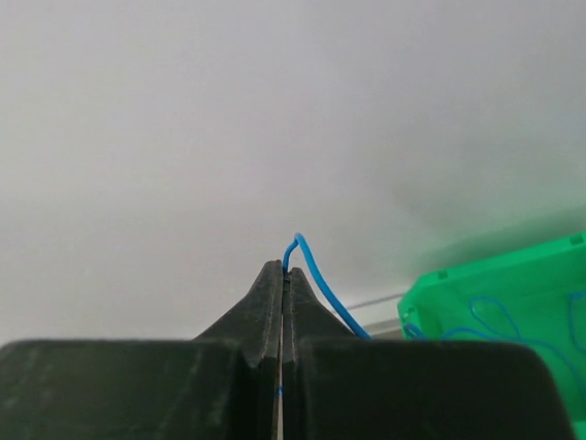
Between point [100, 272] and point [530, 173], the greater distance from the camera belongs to point [100, 272].
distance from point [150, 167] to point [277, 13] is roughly 11.6 cm
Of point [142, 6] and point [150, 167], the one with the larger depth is point [150, 167].
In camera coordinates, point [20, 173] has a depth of 22.8 cm.
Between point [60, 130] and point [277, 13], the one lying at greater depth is point [60, 130].
